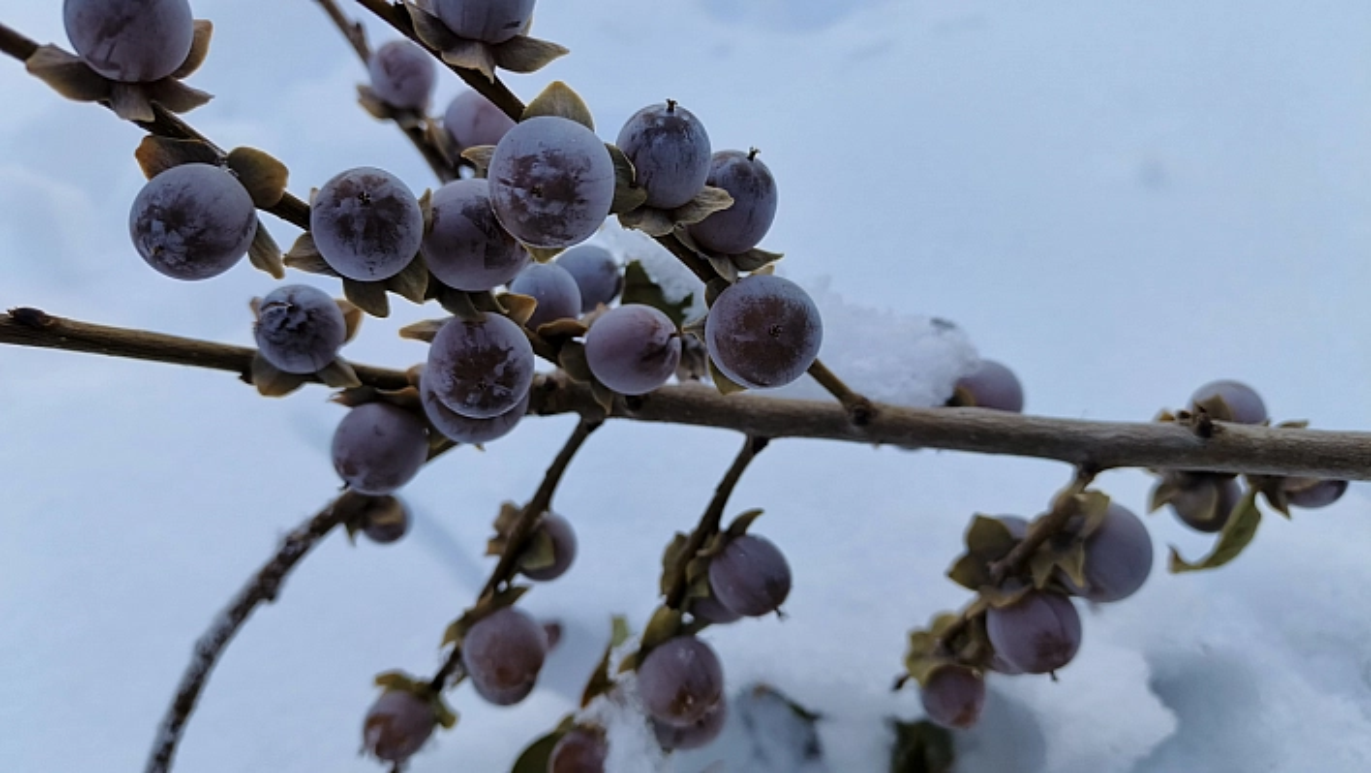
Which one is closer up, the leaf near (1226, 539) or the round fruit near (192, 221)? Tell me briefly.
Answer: The nearer one is the round fruit.
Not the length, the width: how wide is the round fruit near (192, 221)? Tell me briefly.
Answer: Close to 0.7 in.
